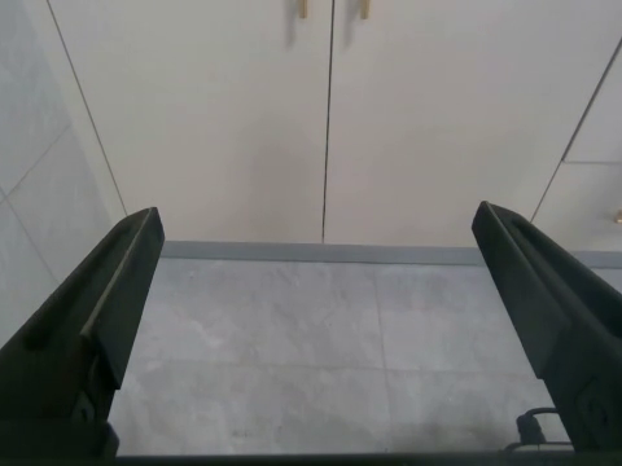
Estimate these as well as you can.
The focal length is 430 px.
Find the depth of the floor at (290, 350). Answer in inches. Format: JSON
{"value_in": 34.4}
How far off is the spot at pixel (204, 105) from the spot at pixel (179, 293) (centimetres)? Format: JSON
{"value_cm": 47.5}
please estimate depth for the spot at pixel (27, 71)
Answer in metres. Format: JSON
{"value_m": 0.603}
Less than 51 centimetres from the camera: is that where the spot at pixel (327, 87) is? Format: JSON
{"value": false}
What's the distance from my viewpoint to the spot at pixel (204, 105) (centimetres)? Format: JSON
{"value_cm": 70.0}
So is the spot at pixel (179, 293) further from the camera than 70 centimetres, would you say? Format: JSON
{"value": true}
